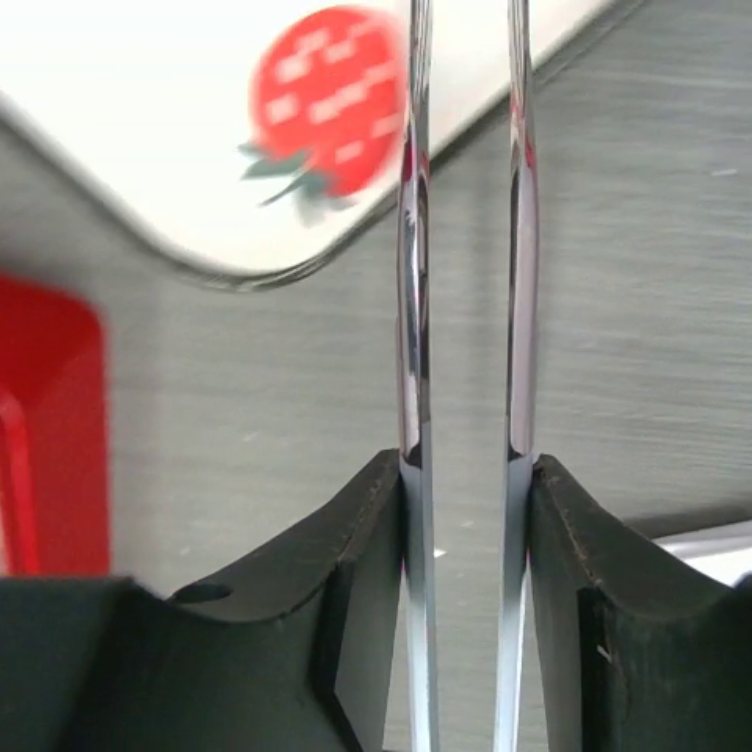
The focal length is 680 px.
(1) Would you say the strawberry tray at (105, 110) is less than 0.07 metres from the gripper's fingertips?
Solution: no
